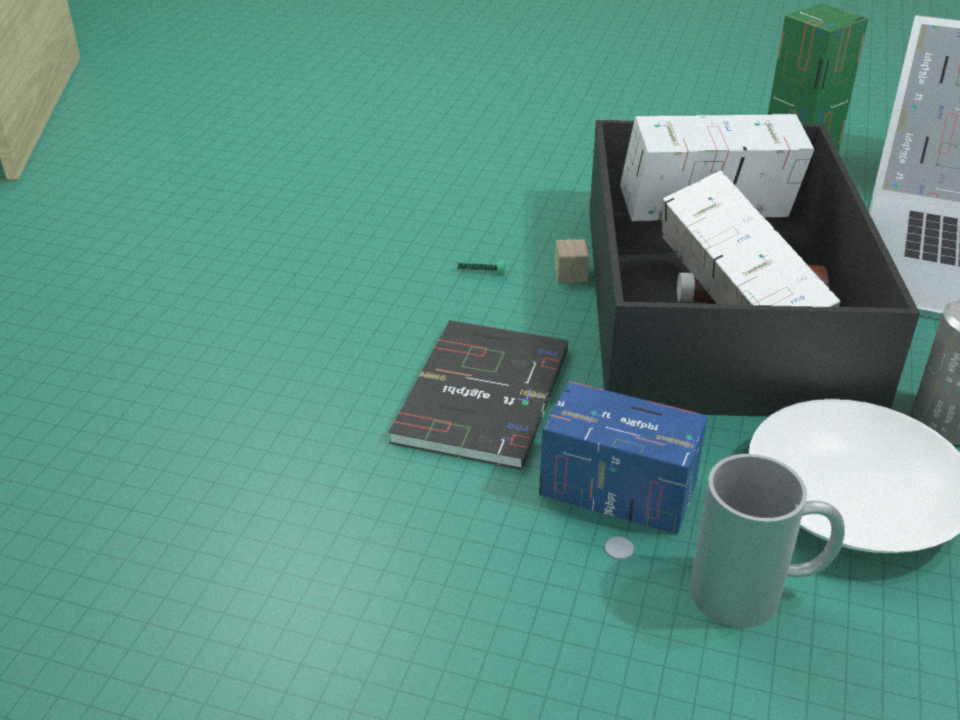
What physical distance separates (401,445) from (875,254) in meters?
0.482

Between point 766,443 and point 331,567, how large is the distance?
0.385 m

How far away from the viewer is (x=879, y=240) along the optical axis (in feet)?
3.303

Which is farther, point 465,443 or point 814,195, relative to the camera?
point 814,195

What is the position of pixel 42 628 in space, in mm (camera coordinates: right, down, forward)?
(-326, 200, 791)

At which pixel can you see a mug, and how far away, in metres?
[754, 546], 0.740 metres

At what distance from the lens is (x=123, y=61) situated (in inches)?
65.94

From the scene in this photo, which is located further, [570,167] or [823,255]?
[570,167]

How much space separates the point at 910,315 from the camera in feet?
2.992

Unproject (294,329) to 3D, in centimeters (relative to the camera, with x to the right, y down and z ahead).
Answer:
(-19.2, -3.1, 109.7)

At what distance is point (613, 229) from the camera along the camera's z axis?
1.023 meters

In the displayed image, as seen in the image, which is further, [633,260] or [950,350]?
[633,260]

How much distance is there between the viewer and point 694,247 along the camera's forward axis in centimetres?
105.2

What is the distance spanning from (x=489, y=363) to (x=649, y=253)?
0.943ft

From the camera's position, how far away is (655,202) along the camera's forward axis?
1.137 metres

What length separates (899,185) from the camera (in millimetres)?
1291

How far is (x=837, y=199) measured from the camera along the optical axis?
1.132m

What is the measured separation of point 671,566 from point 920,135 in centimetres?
72.3

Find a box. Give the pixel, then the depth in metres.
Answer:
(818, 66), 1.263 metres
